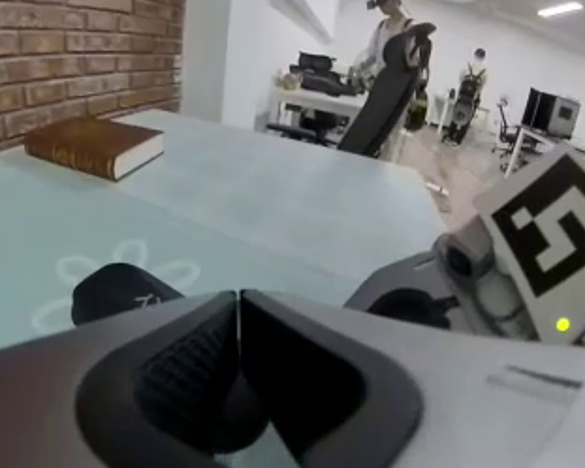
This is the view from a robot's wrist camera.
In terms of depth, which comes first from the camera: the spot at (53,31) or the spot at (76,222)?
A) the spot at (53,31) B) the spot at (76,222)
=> B
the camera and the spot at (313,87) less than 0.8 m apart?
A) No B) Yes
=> A
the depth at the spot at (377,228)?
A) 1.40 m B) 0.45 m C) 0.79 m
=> B
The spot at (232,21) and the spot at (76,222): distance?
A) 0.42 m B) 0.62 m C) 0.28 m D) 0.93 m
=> D
